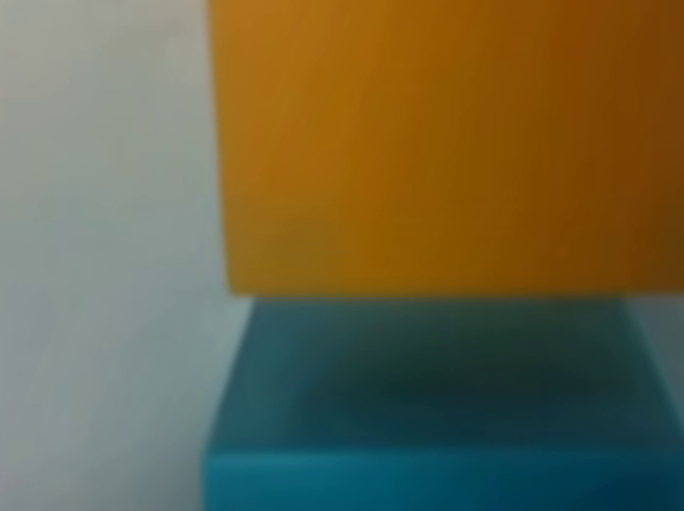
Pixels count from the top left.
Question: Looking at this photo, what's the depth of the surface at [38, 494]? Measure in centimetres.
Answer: 13.0

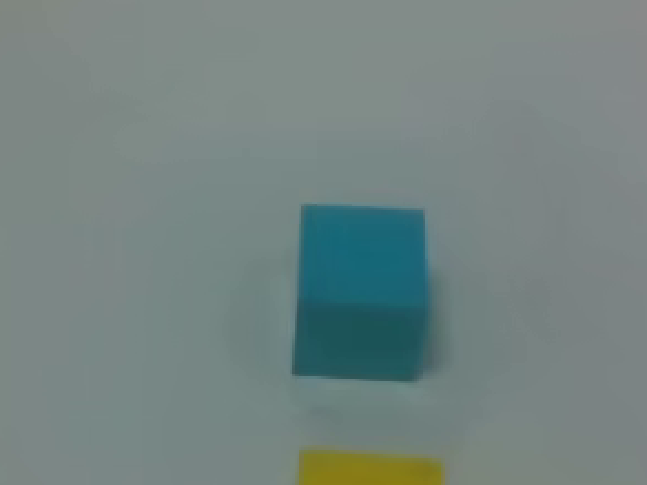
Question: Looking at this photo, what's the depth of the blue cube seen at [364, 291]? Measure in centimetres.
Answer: 40.5

